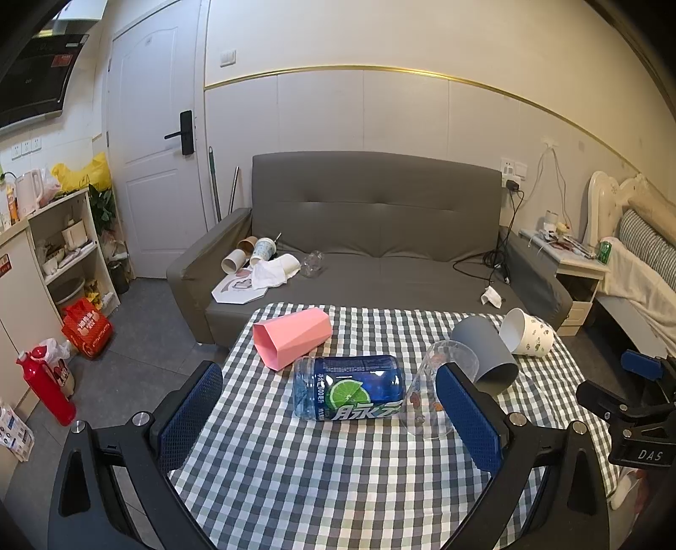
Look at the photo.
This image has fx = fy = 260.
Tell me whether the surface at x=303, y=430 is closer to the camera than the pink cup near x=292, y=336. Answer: Yes.
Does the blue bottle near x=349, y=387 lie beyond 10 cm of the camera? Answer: Yes.
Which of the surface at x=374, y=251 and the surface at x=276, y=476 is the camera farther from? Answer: The surface at x=374, y=251.
